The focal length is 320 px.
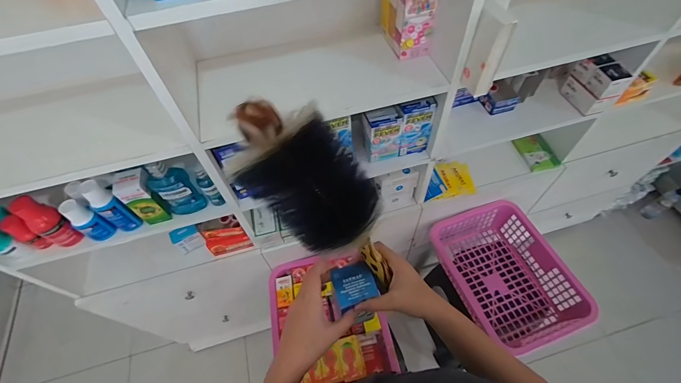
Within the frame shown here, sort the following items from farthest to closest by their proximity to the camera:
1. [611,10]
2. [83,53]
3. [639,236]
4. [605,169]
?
[639,236] > [605,169] > [611,10] > [83,53]

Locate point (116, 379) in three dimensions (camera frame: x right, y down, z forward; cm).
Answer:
(-93.1, 78.0, 133.0)

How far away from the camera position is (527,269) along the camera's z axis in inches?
41.37

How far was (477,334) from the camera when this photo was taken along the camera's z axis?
17.01 inches

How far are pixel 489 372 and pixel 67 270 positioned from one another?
3.231 feet

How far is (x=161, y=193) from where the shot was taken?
653 millimetres

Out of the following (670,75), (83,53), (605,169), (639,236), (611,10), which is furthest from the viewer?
(639,236)

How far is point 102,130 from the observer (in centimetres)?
61.7

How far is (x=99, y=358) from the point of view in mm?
1717

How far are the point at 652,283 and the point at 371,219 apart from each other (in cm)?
176.2

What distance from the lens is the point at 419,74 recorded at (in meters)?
0.66

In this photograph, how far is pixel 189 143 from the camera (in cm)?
55.4

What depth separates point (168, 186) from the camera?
0.63 metres

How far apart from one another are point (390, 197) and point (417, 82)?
1.239ft

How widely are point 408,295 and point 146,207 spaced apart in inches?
21.94

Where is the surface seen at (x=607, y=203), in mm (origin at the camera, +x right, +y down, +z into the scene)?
(1223, 54, 1470)

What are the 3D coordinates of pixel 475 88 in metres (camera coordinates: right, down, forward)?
(0.242, -0.184, 0.573)

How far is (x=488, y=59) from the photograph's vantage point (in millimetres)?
528

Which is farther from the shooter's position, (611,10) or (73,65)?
(611,10)

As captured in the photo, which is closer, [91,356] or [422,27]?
[422,27]

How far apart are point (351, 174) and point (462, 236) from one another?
0.87 m

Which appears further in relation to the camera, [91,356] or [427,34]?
[91,356]

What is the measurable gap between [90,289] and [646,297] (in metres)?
2.11
